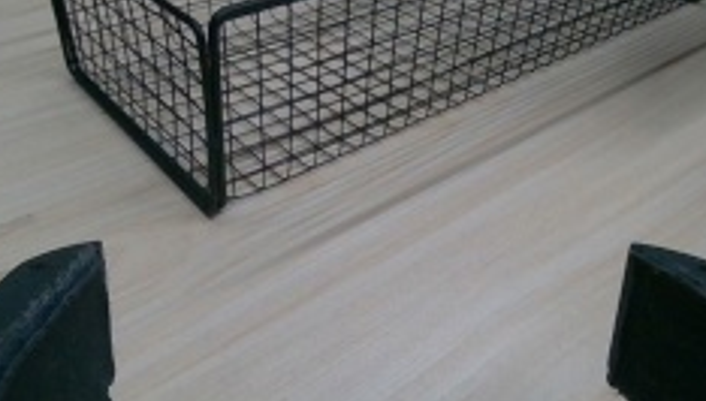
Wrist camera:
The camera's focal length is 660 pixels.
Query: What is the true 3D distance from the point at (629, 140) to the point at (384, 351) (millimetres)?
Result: 174
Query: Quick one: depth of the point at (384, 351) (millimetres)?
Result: 210
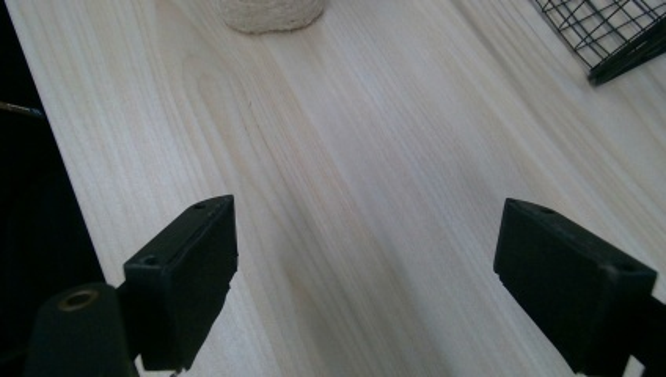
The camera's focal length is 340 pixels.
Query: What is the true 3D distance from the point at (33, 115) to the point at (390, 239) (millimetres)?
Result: 296
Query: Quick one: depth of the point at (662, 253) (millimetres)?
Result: 149
